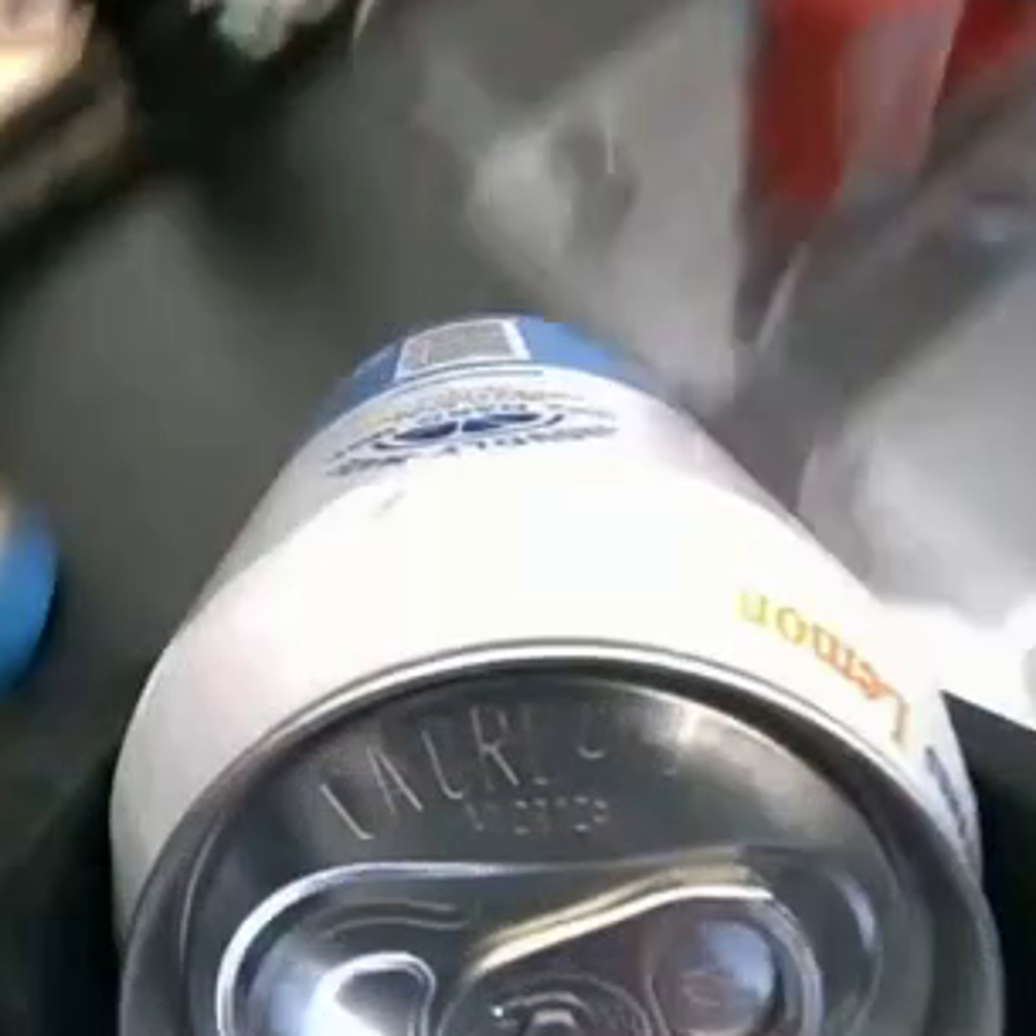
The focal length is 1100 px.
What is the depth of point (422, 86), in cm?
49.0
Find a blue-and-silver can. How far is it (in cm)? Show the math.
Location: (562, 806)
Endpoints: (137, 713), (945, 713)
Apparent size = 945 − 137 = 808 px
Actual size ≈ 5.6 cm
Distance = focal length × actual size ÷ apparent size = 1100 × 5.6 ÷ 808 = 7.6 cm
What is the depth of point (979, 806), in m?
0.074
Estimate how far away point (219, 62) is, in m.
0.491
